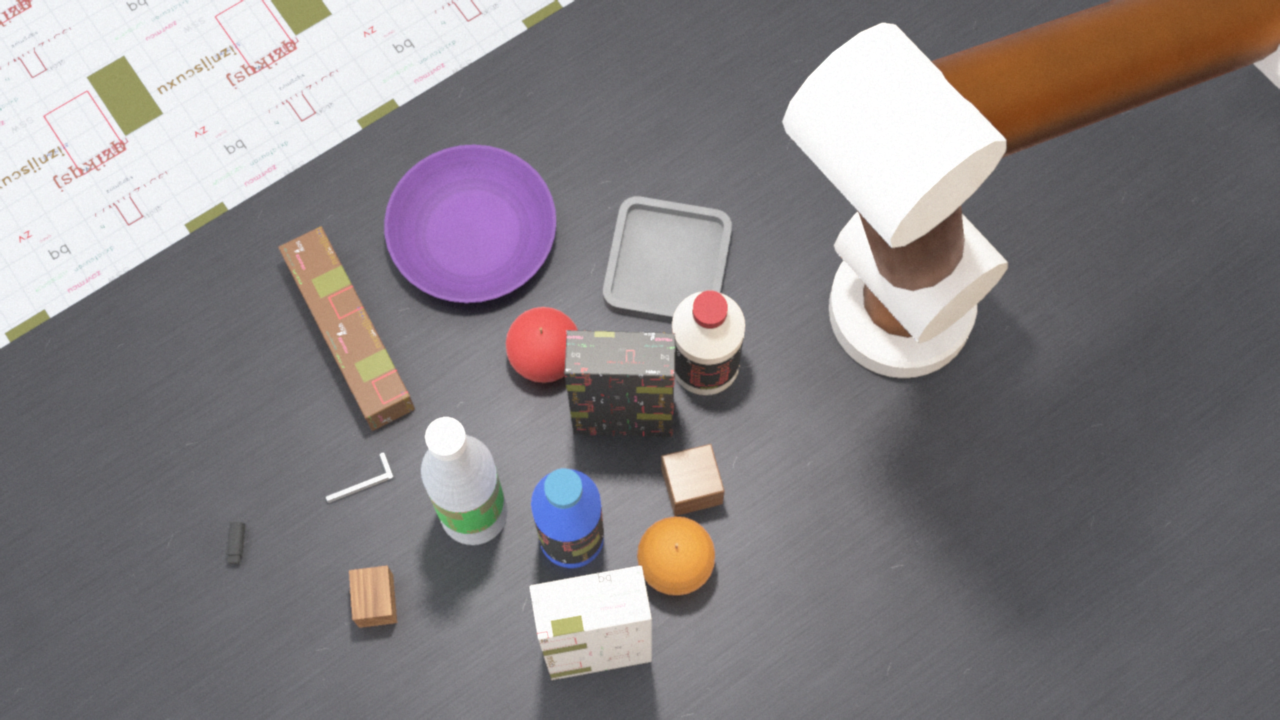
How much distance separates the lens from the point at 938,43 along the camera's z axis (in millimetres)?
1718

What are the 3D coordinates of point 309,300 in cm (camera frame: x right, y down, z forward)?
(-29.9, -5.4, 159.0)

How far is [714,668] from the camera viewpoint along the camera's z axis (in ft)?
4.976

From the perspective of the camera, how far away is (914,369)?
157.9 centimetres

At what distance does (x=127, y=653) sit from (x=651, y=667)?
0.455 m

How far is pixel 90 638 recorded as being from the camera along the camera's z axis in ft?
5.014

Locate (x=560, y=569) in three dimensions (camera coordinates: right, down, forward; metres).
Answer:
(-0.070, 0.184, 1.546)

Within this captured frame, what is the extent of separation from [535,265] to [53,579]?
1.671ft

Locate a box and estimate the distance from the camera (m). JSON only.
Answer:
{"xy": [593, 622], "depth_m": 1.337}

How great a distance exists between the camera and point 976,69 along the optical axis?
116.0cm

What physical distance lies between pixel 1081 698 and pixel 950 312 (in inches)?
13.82

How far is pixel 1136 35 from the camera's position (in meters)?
1.214

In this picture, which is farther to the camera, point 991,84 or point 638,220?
point 638,220

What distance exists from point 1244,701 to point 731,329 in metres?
0.543

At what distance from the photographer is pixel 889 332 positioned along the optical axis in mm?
1576

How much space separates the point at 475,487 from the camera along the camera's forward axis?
1415mm

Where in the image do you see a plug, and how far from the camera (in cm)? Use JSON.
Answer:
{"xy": [235, 542], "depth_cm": 154.3}

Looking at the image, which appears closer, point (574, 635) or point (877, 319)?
point (574, 635)

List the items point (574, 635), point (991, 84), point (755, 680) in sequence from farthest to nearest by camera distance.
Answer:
point (755, 680)
point (574, 635)
point (991, 84)
